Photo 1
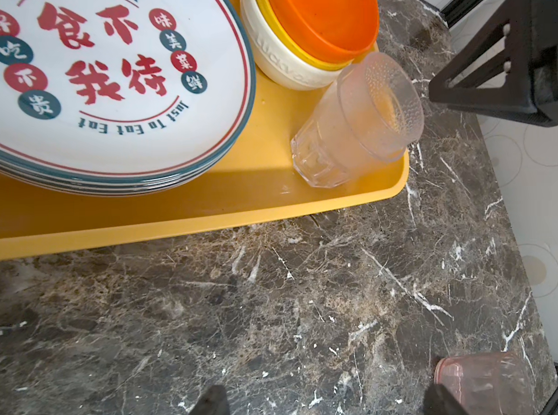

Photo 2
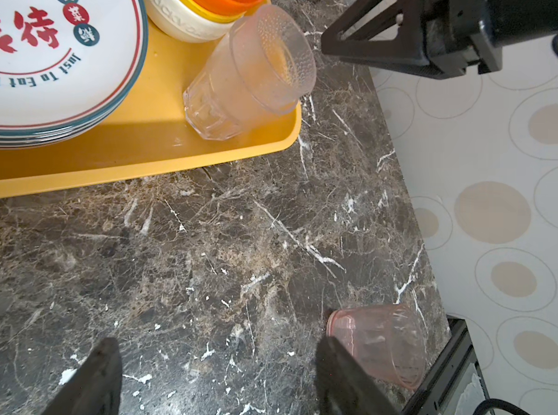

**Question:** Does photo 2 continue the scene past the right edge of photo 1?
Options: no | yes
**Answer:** yes

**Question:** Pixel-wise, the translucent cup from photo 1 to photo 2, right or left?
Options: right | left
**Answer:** left

